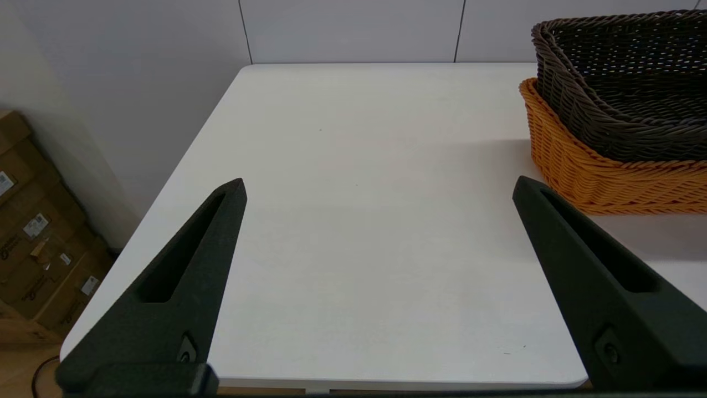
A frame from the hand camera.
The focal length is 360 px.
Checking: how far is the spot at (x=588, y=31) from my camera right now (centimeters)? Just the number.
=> 44.0
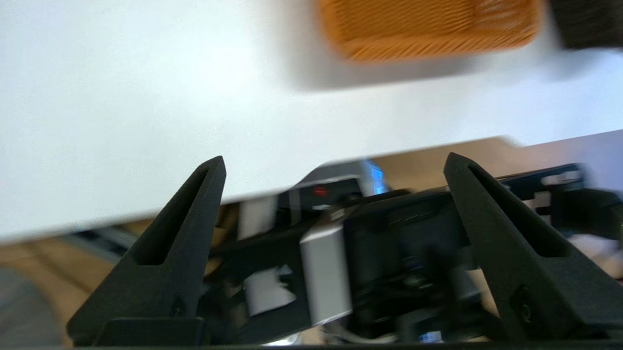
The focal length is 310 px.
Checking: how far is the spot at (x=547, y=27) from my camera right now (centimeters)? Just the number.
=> 50.6
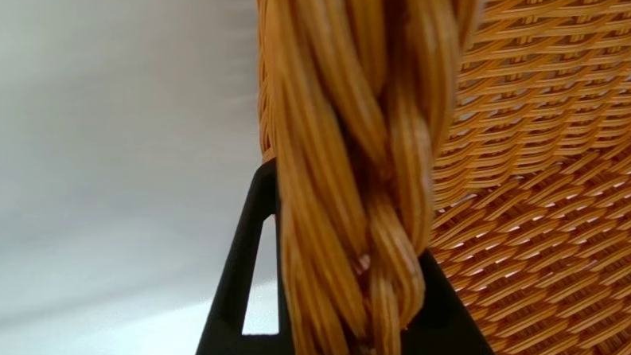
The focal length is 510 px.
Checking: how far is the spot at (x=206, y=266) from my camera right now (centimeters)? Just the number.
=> 20.3
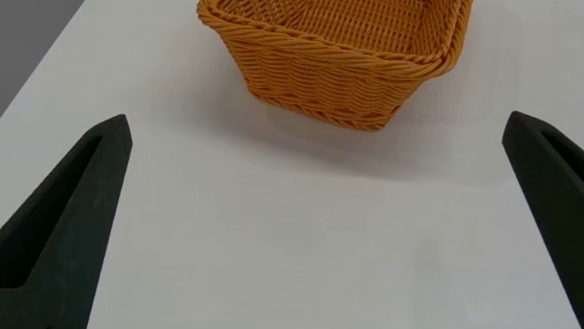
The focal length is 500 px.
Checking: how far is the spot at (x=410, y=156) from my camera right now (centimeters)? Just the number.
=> 39.6
